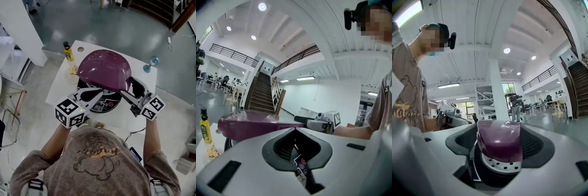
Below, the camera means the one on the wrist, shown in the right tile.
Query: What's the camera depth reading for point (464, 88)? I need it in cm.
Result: 406
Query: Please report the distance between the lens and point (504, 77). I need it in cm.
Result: 723
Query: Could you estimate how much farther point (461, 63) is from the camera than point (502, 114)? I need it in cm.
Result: 61
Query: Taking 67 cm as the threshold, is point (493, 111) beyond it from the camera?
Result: yep
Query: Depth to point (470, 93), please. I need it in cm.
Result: 493
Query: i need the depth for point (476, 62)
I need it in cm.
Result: 202
